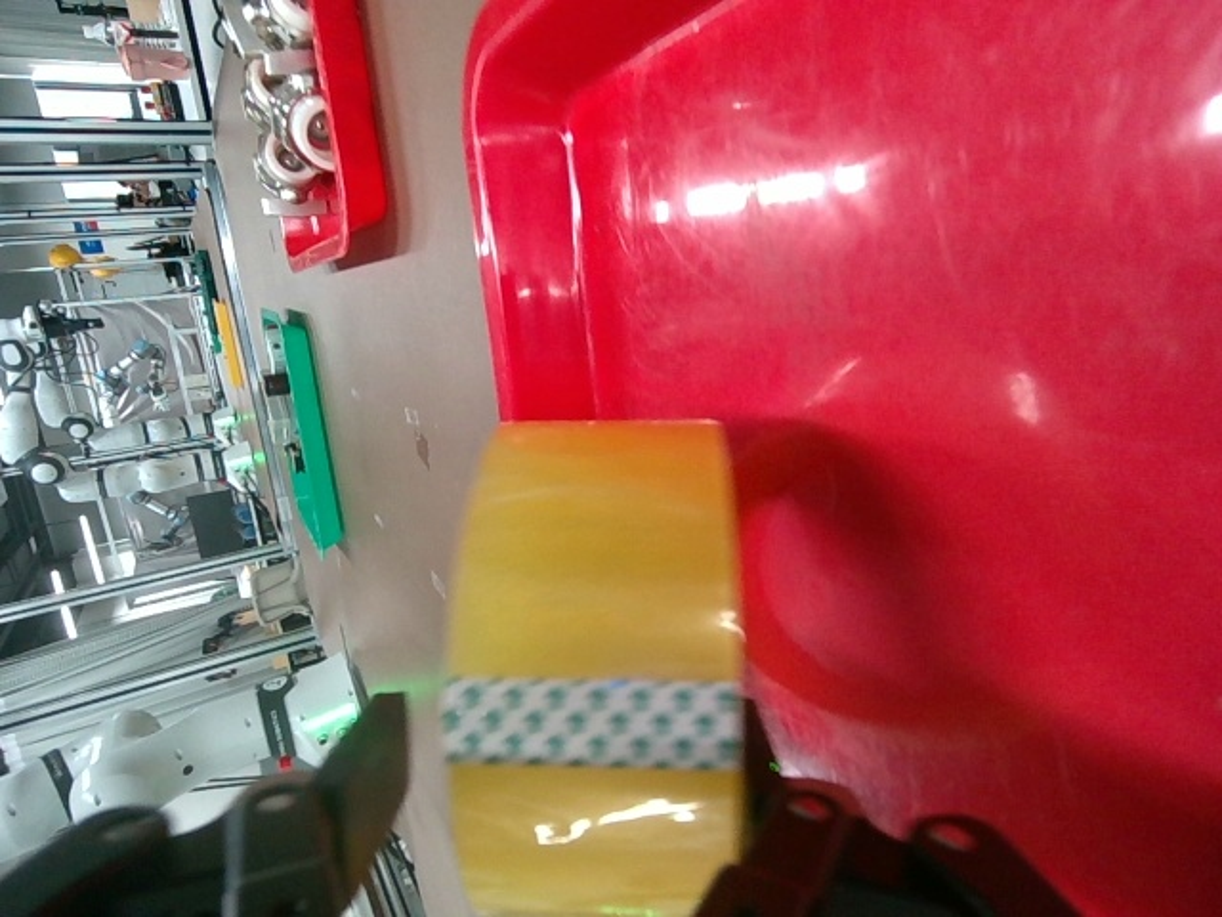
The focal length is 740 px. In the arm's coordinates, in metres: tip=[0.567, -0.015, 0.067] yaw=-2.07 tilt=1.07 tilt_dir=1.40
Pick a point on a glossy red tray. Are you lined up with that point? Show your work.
Glossy red tray: pixel (917, 285)
Going straight down, the gripper lands at: (797, 633)
Offset right in the picture: about 0.022 m
Offset up in the picture: about 0.094 m
Picture right, in the arm's axes = (cos(yaw), sin(yaw)) = (cos(-2.07), sin(-2.07)) = (-0.479, -0.878)
Picture up, in the arm's axes = (-sin(yaw), cos(yaw)) = (0.878, -0.479)
Move = offset right * picture right + offset up * picture up = 0.022 * (-0.479, -0.878) + 0.094 * (0.878, -0.479) = (0.072, -0.064) m
Target = tip + move = (0.567, -0.015) + (0.072, -0.064) = (0.639, -0.079) m
Length of the move = sqrt(0.072^2 + (-0.064)^2) = 0.096 m
Lined up (within 0.02 m)? 0.096 >= 0.02, so no
